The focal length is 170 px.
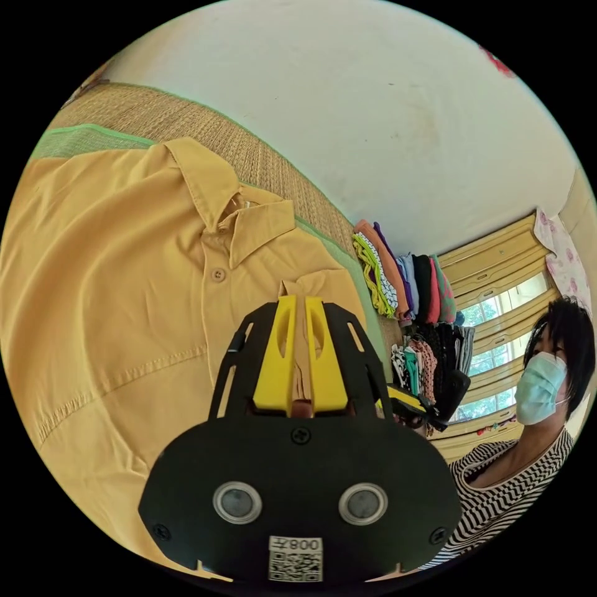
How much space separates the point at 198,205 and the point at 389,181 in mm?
820

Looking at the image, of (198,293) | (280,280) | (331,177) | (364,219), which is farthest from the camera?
(364,219)

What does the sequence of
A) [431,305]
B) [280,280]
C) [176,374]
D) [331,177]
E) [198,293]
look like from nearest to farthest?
[176,374], [198,293], [280,280], [331,177], [431,305]

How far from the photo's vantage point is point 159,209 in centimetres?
14.4

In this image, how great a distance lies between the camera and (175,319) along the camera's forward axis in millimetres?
151

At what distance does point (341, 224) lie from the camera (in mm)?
740

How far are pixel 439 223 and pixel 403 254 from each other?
1.250 feet

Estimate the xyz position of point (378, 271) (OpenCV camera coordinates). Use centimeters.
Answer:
(33.3, -14.1, 70.8)

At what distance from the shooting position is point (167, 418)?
0.372 feet

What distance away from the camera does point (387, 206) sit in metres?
0.775

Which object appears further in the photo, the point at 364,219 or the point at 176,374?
the point at 364,219

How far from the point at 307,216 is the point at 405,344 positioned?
1.011 meters

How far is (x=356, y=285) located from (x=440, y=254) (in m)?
1.414

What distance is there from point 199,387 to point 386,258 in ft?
2.607

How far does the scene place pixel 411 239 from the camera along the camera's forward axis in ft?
3.511

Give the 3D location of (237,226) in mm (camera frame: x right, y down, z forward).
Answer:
(-85, -104, 212)

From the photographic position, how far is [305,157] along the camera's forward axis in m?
0.505

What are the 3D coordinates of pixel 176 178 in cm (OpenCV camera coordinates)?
(-15.6, -15.6, 15.0)

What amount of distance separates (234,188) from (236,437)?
9.99 inches

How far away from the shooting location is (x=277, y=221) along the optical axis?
297mm

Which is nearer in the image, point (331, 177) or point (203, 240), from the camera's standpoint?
point (203, 240)

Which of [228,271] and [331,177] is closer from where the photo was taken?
[228,271]

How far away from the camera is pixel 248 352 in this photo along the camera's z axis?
0.082 metres
